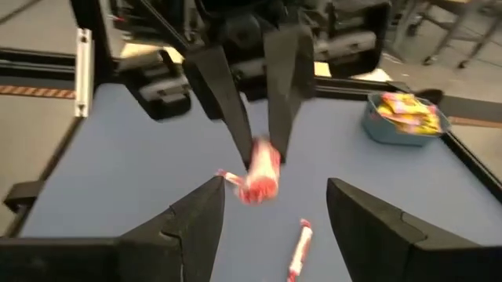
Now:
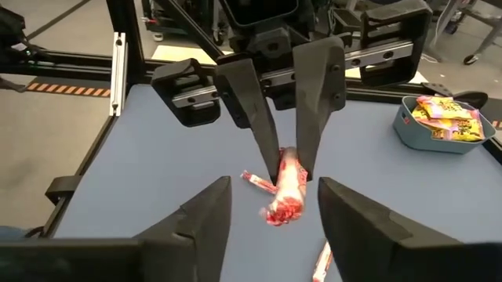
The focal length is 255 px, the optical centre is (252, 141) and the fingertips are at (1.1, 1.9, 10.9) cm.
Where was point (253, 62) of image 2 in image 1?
[224, 50]
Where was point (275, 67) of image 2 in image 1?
[246, 58]
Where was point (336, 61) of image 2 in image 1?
[306, 49]
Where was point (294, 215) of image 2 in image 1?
[268, 195]
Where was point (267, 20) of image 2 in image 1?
[238, 10]
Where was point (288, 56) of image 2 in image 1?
[258, 49]
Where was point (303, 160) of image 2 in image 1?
[275, 143]
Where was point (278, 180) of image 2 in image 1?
[251, 163]
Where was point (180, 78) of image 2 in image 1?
[148, 69]
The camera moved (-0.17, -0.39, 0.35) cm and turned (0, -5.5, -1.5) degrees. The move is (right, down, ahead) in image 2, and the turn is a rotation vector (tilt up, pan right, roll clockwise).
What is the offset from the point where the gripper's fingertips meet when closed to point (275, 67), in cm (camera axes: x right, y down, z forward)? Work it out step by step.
In image 1: (246, 58)
Lens distortion: small
Without the rotation = (246, 58) rotated by (0, 5.5, 1.5) degrees = (273, 58)
Shift in y = 58 - 67 = -9 px, too small to triangulate
Depth by eye: about 18.1 cm
Right of the camera = (x - centre x) * depth / focal length = (275 - 252) * 18.1 / 255 = 1.6 cm
Down from the camera = (y - centre y) * depth / focal length = (67 - 141) * 18.1 / 255 = -5.3 cm
From the fingertips = (right, down, depth) - fingertips = (1.6, -5.3, 18.1) - (1.1, 1.9, 10.9) = (0.5, -7.2, 7.2) cm
Is that point where the fingertips would close? no
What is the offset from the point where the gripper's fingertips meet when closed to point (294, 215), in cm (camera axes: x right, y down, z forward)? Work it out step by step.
In image 1: (268, 195)
Lens distortion: small, but the parallax is too slight for a reliable depth
Depth by eye: about 10.3 cm
Right of the camera = (x - centre x) * depth / focal length = (294 - 252) * 10.3 / 255 = 1.7 cm
Down from the camera = (y - centre y) * depth / focal length = (215 - 141) * 10.3 / 255 = 3.0 cm
From the fingertips = (right, down, depth) - fingertips = (1.7, 3.0, 10.3) - (1.1, 1.9, 10.9) = (0.6, 1.1, -0.6) cm
Is that point where the fingertips would close? yes
